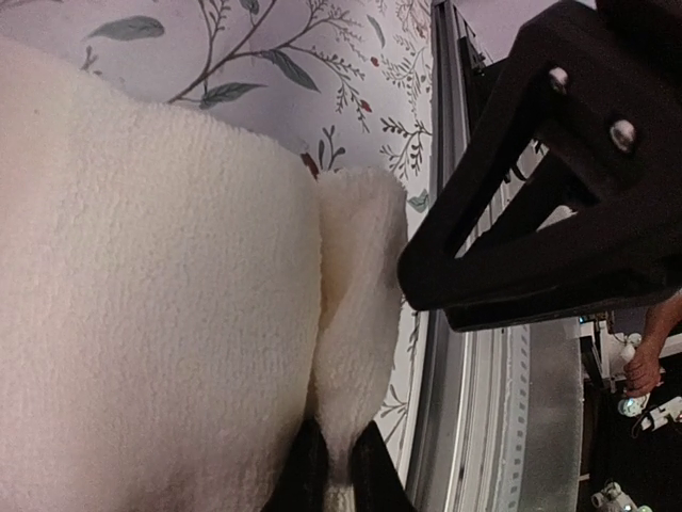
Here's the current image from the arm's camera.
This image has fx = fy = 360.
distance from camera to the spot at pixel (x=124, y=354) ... 2.6 inches
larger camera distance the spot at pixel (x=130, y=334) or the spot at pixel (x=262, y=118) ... the spot at pixel (x=262, y=118)
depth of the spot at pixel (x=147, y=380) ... 2.7 inches
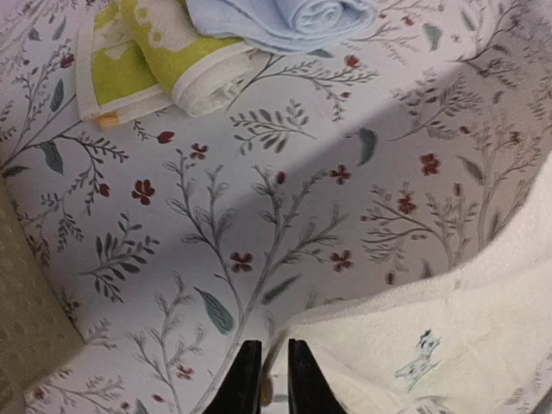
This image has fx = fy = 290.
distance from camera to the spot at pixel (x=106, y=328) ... 6.7 inches
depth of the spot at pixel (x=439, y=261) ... 7.1 inches
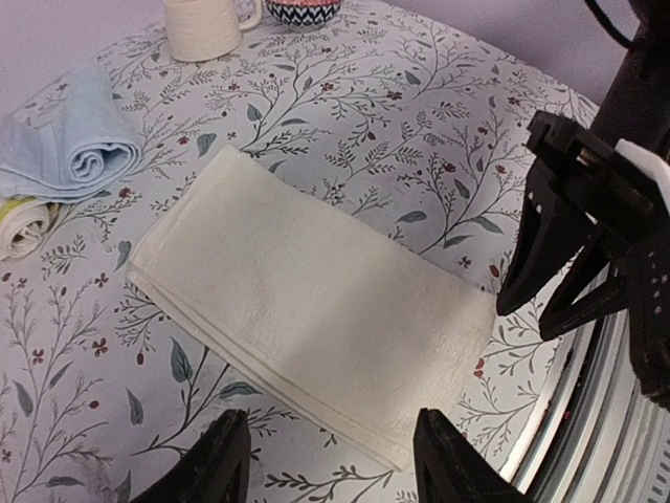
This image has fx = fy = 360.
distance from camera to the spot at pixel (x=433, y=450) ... 3.1 inches
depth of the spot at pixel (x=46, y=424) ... 7.0 inches
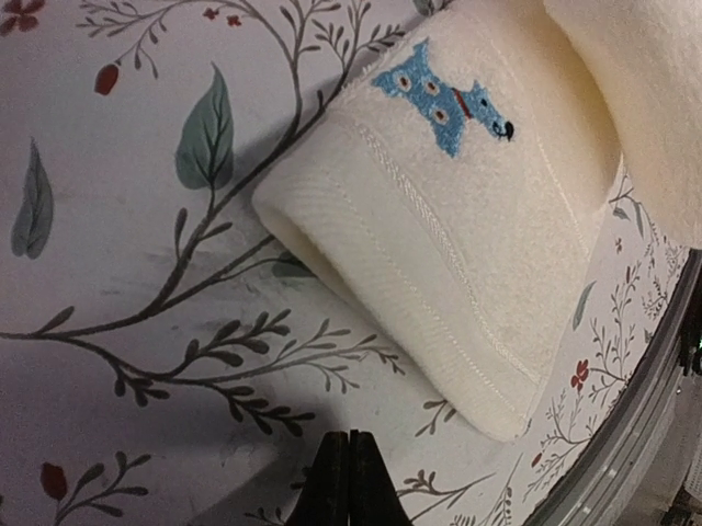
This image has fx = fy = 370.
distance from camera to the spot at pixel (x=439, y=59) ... 4.0 inches
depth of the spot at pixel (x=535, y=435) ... 5.7 inches
